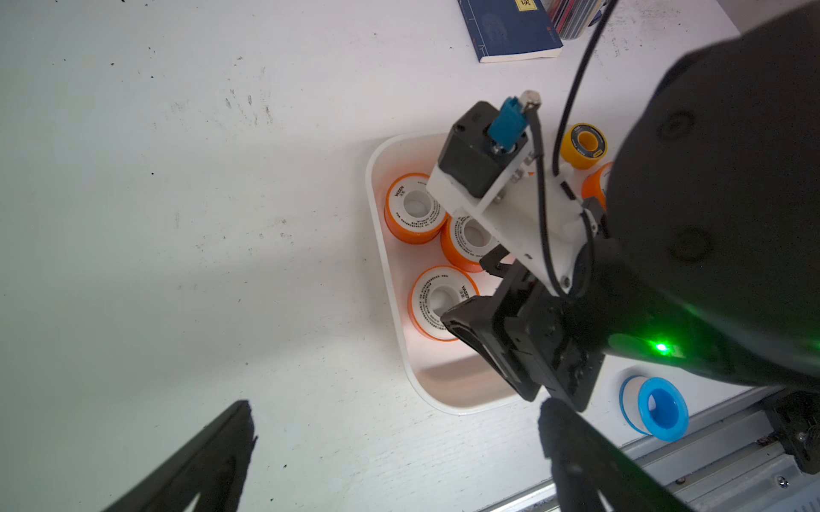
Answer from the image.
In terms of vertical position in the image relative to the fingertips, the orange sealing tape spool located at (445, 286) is further up.
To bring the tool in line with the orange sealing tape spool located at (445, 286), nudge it right.
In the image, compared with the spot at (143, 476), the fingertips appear higher.
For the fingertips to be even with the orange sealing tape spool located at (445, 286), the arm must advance 18.1 centimetres.
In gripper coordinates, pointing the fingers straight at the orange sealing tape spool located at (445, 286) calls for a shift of 4.0 centimetres to the right and 7.1 centimetres down.
